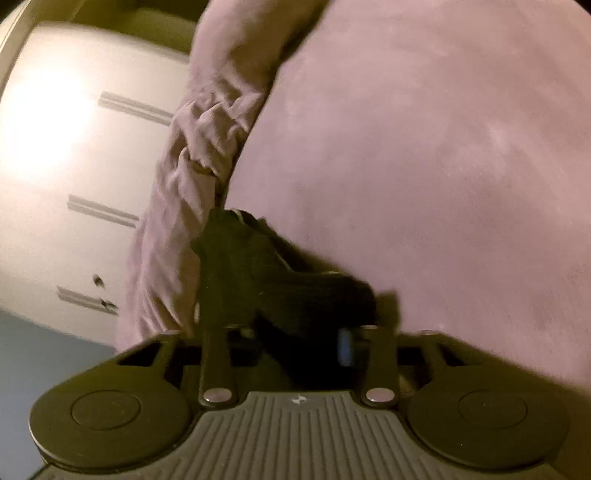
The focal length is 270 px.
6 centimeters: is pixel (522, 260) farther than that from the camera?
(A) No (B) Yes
B

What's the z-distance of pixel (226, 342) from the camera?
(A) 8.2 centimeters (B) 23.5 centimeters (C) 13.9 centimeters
A

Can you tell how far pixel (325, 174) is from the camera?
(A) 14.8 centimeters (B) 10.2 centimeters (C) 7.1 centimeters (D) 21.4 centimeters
D

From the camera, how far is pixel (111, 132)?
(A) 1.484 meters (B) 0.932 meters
A

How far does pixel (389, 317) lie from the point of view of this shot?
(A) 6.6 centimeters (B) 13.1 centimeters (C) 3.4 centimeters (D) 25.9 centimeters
B

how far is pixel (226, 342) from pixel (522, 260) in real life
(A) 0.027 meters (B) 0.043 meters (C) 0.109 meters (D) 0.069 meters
C

